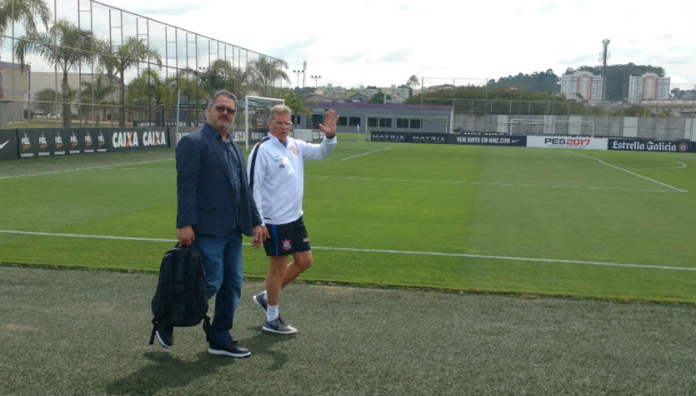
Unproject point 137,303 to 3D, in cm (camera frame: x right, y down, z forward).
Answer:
(-200, 100, 662)

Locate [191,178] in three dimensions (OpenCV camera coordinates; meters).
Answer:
(-1.10, -0.14, 4.88)

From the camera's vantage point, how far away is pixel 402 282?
25.3ft

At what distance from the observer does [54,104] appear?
3150cm

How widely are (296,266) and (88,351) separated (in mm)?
1876

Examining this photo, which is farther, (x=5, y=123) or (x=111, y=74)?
(x=111, y=74)

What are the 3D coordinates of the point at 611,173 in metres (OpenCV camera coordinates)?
(10.03, -0.95, 26.48)

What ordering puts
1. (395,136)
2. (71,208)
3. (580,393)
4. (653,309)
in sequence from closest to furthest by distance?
(580,393)
(653,309)
(71,208)
(395,136)

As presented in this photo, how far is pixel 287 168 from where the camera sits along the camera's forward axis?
5922 millimetres

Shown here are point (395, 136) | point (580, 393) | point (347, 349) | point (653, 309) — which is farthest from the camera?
point (395, 136)

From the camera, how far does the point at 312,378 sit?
4.77 meters

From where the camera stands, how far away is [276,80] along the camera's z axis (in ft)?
210

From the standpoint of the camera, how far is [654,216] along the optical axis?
1412cm

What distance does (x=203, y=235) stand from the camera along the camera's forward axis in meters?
5.01

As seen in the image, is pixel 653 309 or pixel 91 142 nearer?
pixel 653 309

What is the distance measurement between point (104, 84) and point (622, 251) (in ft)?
106

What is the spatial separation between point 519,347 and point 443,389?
1178 mm

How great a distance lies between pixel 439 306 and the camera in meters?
6.75

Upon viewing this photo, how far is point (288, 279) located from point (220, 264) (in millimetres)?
1288

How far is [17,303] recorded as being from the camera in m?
6.46

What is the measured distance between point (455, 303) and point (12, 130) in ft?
75.5

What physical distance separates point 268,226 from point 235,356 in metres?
1.18

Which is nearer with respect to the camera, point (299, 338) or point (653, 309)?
point (299, 338)
